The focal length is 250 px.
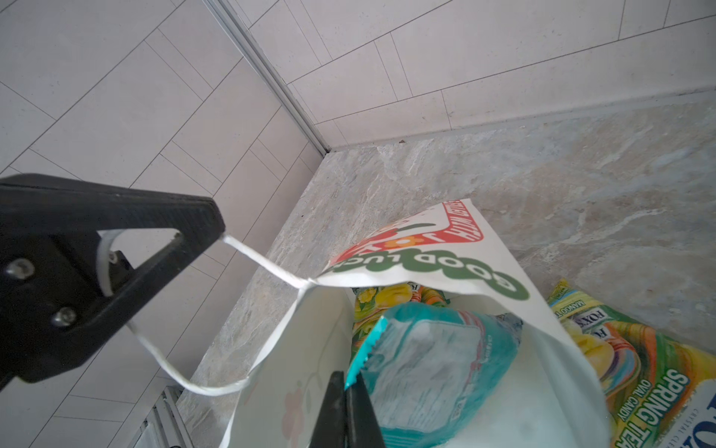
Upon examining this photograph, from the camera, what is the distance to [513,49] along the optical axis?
1.249 ft

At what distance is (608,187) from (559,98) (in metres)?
0.180

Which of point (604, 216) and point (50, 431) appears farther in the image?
point (50, 431)

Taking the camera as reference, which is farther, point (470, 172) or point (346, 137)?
point (346, 137)

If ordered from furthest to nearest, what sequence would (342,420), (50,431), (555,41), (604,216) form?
1. (50,431)
2. (555,41)
3. (604,216)
4. (342,420)

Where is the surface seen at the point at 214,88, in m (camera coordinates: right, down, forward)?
(-0.305, -0.335, 0.589)

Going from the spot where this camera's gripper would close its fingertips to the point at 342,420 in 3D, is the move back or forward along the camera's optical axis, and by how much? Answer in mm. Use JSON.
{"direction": "back", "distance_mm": 25}

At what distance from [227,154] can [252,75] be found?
201mm

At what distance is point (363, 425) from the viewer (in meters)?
0.066

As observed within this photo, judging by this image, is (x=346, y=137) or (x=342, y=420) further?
(x=346, y=137)

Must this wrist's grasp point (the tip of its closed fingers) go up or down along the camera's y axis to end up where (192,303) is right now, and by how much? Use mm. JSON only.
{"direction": "down", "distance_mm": 92}

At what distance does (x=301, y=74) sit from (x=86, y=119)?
0.434 m

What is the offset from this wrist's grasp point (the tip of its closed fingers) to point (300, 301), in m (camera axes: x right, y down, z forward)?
(-0.018, -0.026, 0.016)

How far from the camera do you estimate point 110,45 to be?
465 mm

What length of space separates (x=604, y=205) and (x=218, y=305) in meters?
0.766

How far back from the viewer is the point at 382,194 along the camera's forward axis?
533 mm

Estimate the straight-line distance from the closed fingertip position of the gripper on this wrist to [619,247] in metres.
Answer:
0.356

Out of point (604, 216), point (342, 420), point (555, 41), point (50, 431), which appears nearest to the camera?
point (342, 420)

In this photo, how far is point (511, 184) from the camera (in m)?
0.381

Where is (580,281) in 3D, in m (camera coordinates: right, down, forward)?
(0.262, 0.042, 0.279)

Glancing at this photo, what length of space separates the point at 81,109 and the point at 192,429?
0.592m

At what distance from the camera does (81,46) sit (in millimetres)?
442

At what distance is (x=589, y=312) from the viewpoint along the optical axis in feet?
0.790

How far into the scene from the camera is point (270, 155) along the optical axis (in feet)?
2.308

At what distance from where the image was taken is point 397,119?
0.590 metres

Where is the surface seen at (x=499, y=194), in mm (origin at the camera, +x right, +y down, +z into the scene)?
(237, -67, 383)

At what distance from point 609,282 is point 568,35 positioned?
0.313 m
